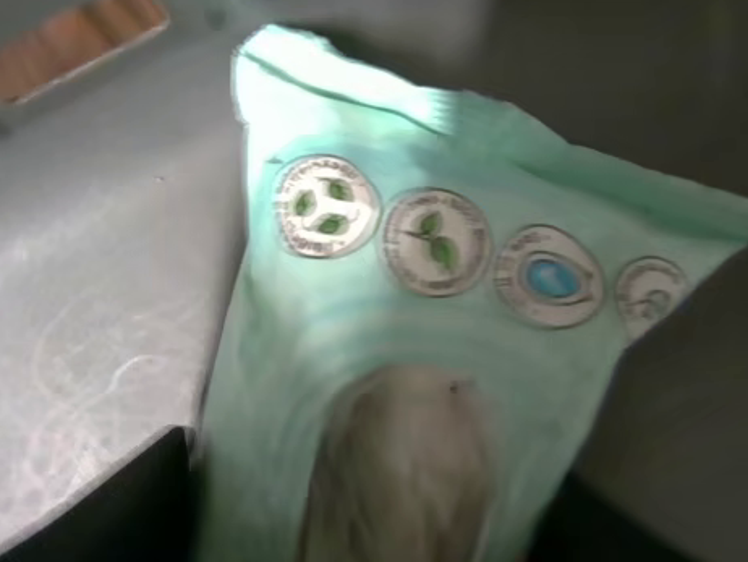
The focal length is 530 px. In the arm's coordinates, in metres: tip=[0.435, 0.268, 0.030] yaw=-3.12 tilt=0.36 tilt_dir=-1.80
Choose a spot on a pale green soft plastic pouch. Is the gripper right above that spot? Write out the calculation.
Pale green soft plastic pouch: pixel (468, 248)
Going straight down, the gripper lands at: (332, 457)
Offset right in the picture ≈ 0.017 m
Offset up in the picture ≈ 0.040 m
Picture right, in the arm's axes = (cos(yaw), sin(yaw)) = (cos(-3.12), sin(-3.12)) = (-1.000, -0.022)
Picture up, in the arm's axes = (-sin(yaw), cos(yaw)) = (0.022, -1.000)
Move = offset right * picture right + offset up * picture up = 0.017 * (-1.000, -0.022) + 0.040 * (0.022, -1.000) = (-0.016, -0.040) m
New position = tip + move = (0.435, 0.268) + (-0.016, -0.040) = (0.419, 0.228) m
Length of the move = sqrt((-0.016)^2 + (-0.040)^2) = 0.043 m
Lined up (within 0.02 m)? 0.043 >= 0.02, so no
